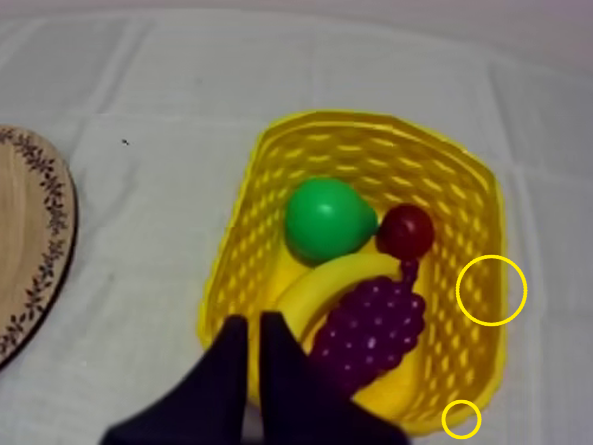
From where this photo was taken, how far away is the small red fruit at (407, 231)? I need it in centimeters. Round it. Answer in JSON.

{"value_cm": 36}

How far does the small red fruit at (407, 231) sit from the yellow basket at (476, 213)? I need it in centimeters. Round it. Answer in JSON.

{"value_cm": 6}

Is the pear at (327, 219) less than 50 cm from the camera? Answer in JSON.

{"value": true}

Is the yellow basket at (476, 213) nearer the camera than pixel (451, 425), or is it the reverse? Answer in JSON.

{"value": "pixel (451, 425)"}

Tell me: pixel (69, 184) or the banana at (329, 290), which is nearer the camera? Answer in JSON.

{"value": "banana at (329, 290)"}

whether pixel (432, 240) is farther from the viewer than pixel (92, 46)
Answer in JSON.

{"value": false}

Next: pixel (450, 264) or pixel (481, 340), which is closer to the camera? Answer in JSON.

{"value": "pixel (481, 340)"}

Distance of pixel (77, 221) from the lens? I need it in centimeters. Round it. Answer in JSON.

{"value_cm": 39}

